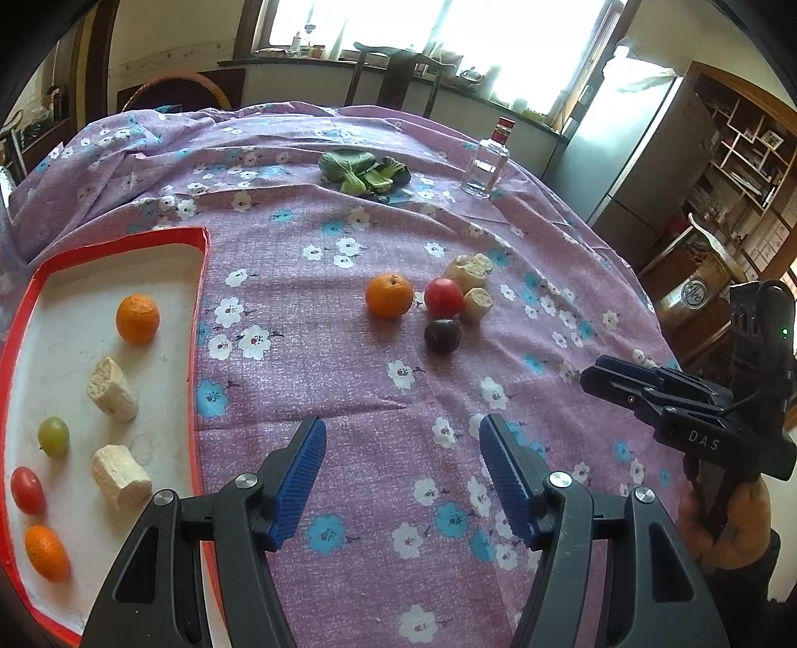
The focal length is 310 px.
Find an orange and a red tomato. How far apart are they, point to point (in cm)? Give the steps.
Orange: at (388, 293), depth ≈ 22.2 cm
Red tomato: at (444, 298), depth ≈ 24.1 cm
Gap in the image plane ≈ 4.3 cm
Depth gap = 24.1 - 22.2 = 1.9 cm
Straight-line distance = √(gap in the image plane² + depth gap²) = √(4.3² + 1.9²) = 4.7 cm
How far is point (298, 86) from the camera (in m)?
1.012
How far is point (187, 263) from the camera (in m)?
0.204
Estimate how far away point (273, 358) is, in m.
0.192
